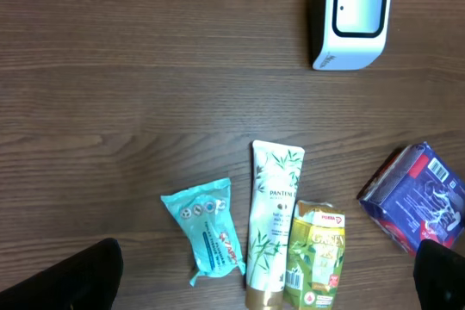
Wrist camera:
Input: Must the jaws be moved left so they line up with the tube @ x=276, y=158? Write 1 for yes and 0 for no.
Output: 0
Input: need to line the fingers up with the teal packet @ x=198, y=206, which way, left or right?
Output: Left.
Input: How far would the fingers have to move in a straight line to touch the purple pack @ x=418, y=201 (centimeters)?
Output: 34.6cm.
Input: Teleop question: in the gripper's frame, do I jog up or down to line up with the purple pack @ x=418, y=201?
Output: Down.
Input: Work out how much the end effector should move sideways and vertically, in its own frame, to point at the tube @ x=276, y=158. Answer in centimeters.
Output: 1.7cm to the right and 9.5cm down.
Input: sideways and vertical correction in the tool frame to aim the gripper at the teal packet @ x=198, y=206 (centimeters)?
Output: 8.0cm to the left and 13.4cm down.
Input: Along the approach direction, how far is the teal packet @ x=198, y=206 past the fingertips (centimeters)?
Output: 21.0cm.
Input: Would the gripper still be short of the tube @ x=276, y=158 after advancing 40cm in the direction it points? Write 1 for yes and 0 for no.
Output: 0
